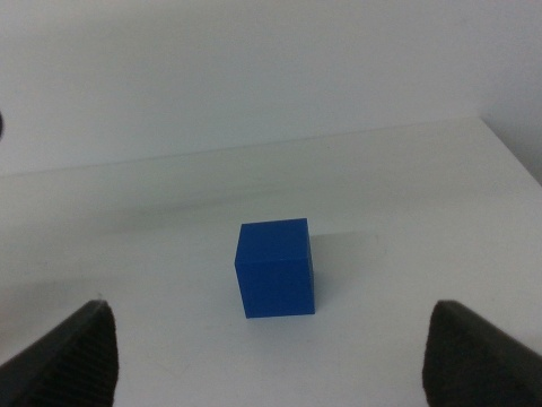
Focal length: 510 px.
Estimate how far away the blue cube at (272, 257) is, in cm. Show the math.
Real size ~ 6.6 cm
Endpoints: (269, 222), (278, 315)
Size in the image = sqrt((278 - 269)**2 + (315 - 222)**2) = 93 px
Distance = focal length * real size / size in the image = 510 * 6.6 / 93 = 36.2 cm
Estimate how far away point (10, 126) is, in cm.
66.1
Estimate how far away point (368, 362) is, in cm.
32.6
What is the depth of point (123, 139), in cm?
66.0
